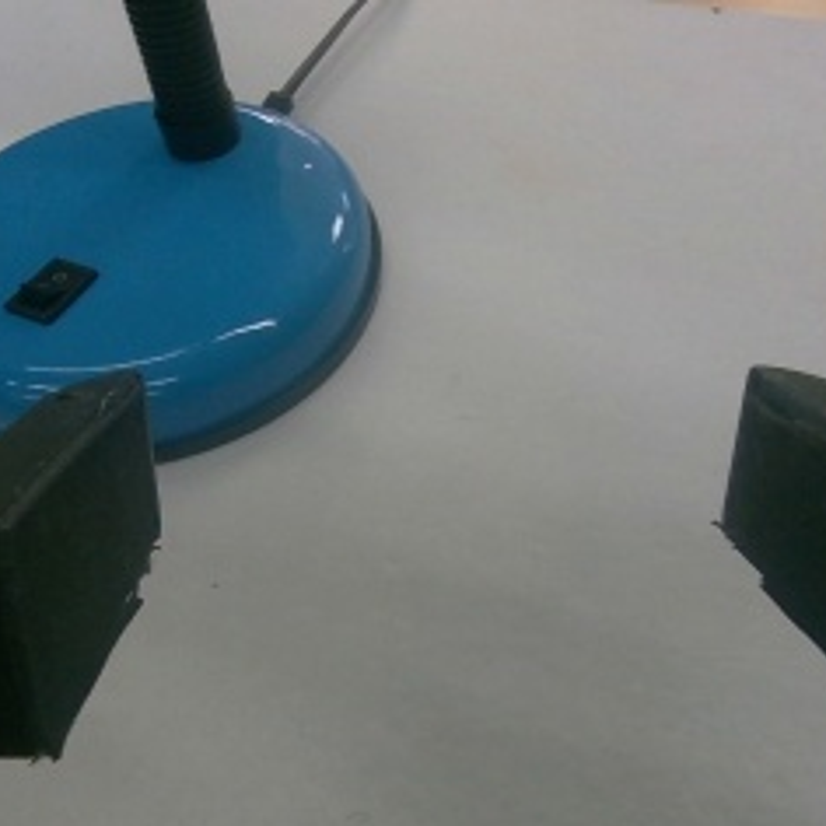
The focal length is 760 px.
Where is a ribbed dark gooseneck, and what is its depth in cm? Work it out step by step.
Location: (201, 134)
Endpoints: (151, 85), (218, 66)
Size in the image = sqrt((218 - 151)^2 + (85 - 66)^2) = 70 px
Physical size: about 2.0 cm
Depth = focal length * physical size / size in the image = 760 * 2.0 / 70 = 21.7 cm
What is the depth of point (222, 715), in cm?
15.7
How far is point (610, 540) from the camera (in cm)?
17.7
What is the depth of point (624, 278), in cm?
22.9
